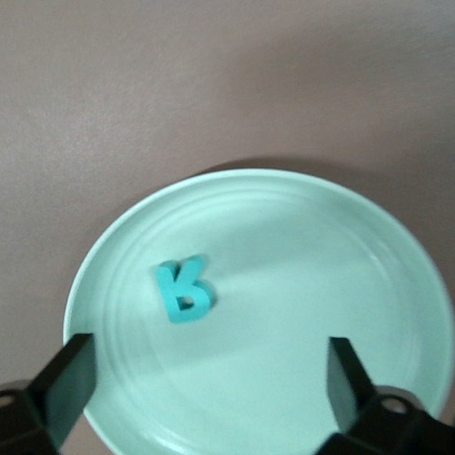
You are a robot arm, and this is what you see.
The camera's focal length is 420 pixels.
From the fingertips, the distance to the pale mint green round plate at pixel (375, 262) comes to 0.101 metres.
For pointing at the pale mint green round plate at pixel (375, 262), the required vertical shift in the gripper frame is up.
